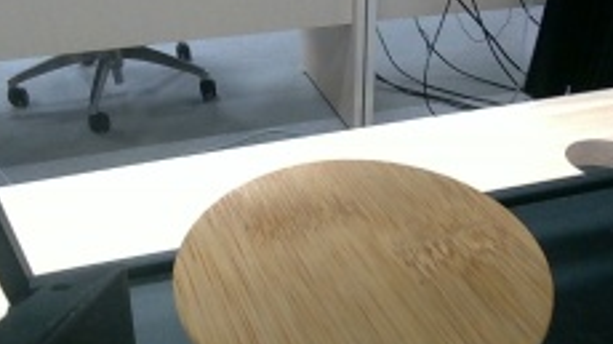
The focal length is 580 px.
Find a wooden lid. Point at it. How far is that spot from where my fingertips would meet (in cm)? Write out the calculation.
Where the fingertips would meet: at (392, 284), depth ≈ 11.4 cm
Wooden lid: at (366, 278), depth ≈ 10.2 cm
Forward = object depth - fingertip depth = 10.2 - 11.4 = -1.2 cm
Right of the fingertips ≈ -0.5 cm
Down from the fingertips ≈ -0.2 cm
Total distance = √(forward² + right² + down²) = √((-1.2)² + (-0.5)² + (-0.2)²) = 1.3 cm
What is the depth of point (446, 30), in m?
2.177
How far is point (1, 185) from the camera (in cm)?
148.8
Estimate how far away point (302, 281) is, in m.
0.101
